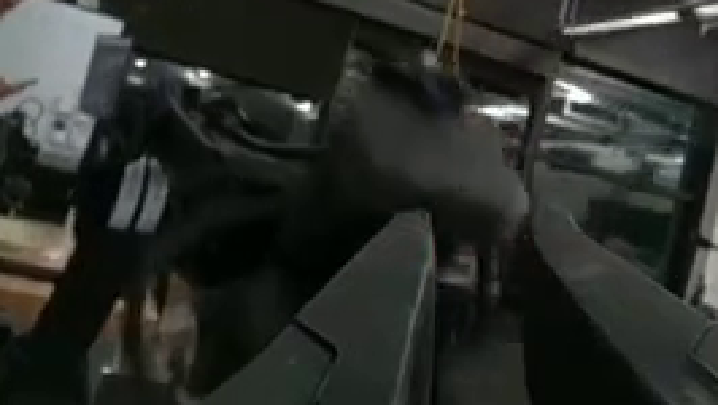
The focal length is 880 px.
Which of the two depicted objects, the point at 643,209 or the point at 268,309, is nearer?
the point at 268,309

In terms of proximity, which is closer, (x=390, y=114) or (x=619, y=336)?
(x=619, y=336)

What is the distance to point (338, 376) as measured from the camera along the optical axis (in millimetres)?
67

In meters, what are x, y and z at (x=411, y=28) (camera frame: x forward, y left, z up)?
(4.784, -0.296, 0.964)

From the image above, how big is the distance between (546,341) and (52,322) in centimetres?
64.4

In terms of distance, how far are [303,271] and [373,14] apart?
4604 mm

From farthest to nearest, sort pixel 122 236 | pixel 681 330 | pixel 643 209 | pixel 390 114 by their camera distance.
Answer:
pixel 643 209 > pixel 122 236 > pixel 390 114 > pixel 681 330

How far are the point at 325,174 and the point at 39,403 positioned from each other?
1.799ft

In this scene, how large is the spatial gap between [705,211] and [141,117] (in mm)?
4793

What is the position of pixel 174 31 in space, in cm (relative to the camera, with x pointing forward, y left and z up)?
(459.3, 95.9, 90.1)

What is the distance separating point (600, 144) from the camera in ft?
16.108

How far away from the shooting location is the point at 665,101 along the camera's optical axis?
4.941 m

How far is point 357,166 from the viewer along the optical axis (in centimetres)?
24.9

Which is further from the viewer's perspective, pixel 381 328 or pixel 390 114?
pixel 390 114

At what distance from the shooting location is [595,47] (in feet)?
16.068

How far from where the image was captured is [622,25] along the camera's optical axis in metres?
4.809

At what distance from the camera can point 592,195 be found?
4.896 meters

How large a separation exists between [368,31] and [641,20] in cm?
152.6

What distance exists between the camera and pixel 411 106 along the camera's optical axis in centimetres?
27.6

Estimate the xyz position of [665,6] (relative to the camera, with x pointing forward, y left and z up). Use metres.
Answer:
(4.787, -1.735, 1.103)

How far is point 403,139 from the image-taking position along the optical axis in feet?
0.835

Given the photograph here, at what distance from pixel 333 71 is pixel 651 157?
1875 millimetres

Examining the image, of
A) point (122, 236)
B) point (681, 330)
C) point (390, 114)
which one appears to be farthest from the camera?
point (122, 236)
